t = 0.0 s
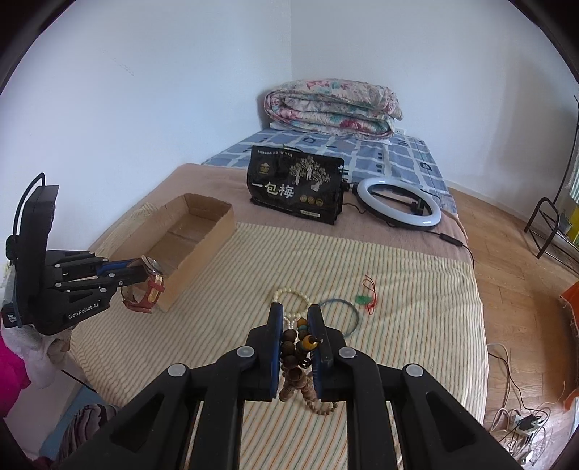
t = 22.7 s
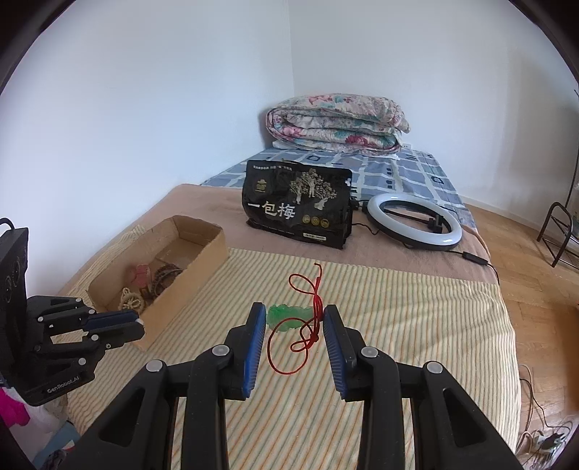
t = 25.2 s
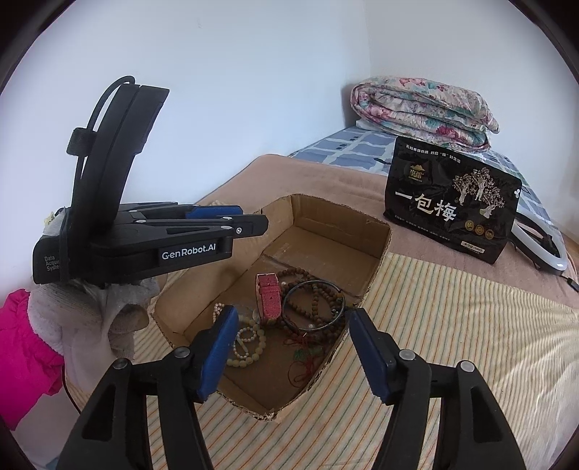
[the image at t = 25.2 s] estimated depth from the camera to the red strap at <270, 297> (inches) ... 8.2
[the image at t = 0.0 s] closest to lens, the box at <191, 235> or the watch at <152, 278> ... watch
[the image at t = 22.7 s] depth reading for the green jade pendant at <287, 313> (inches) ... 4.9
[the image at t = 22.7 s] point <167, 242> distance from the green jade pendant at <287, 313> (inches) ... 16.9
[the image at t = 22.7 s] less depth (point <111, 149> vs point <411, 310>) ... point <411, 310>
